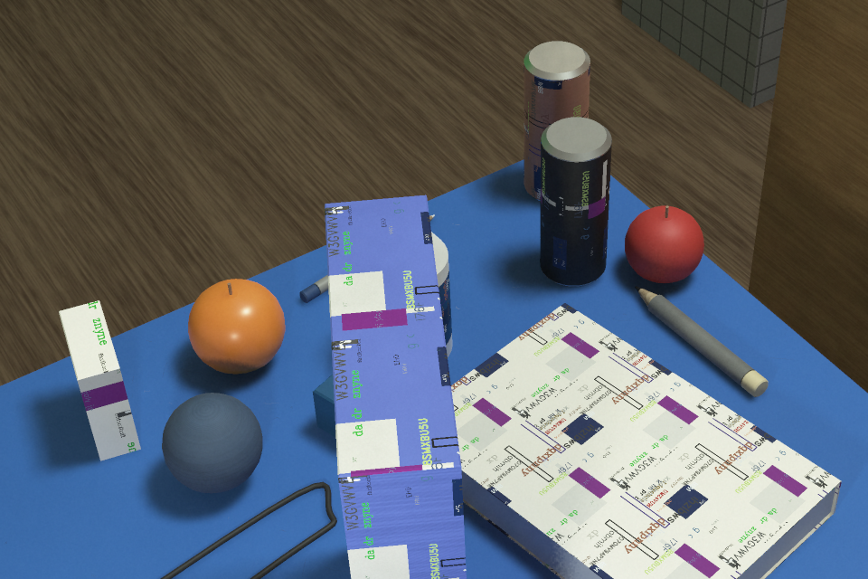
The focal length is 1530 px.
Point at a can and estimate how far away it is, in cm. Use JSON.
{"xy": [574, 201], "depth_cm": 115.4}
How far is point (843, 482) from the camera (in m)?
1.06
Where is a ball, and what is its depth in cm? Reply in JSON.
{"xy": [212, 442], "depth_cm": 103.2}
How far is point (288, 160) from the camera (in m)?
2.58
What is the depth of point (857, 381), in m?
1.58
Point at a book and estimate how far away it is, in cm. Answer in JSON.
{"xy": [626, 463], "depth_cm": 103.8}
